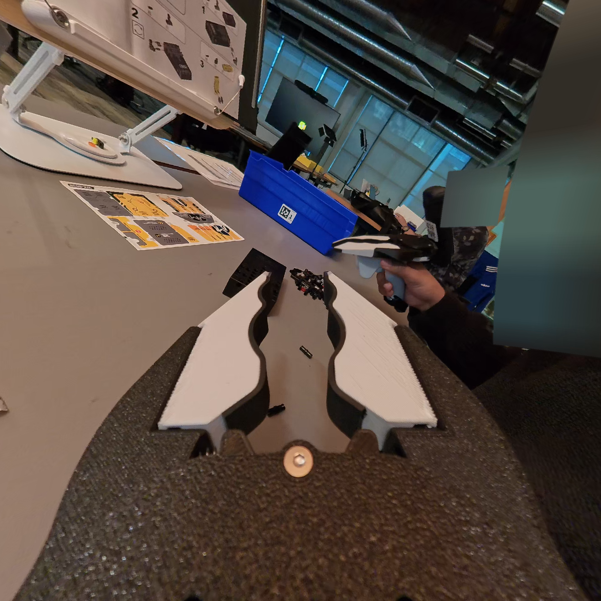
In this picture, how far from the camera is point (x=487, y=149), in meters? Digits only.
4.863
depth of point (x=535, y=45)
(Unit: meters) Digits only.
2.862
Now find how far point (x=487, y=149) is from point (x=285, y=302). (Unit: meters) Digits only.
6.485
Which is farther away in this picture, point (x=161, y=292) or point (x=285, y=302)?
point (x=285, y=302)
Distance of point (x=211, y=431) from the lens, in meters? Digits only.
0.063
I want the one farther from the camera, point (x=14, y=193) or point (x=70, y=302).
point (x=14, y=193)
